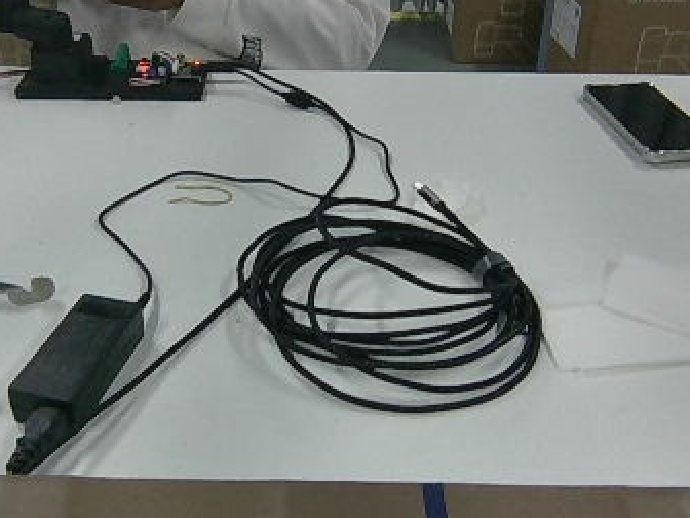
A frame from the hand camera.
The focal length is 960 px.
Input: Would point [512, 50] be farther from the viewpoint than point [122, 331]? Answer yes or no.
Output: yes
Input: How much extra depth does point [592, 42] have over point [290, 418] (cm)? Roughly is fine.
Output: It's 186 cm farther away.
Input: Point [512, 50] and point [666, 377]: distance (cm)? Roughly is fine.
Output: 242 cm or so.
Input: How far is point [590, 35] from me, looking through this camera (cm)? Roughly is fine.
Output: Roughly 248 cm from the viewpoint.
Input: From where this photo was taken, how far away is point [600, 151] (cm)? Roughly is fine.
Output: Depth: 92 cm.
